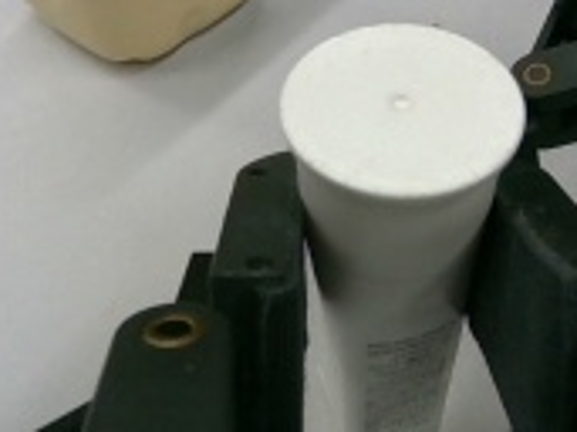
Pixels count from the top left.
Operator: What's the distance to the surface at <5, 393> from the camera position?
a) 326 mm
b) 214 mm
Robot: b
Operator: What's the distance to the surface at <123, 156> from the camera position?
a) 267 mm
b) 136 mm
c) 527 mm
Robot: a
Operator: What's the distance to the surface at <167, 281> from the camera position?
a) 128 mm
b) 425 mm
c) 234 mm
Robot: c
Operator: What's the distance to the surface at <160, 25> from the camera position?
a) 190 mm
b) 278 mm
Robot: b
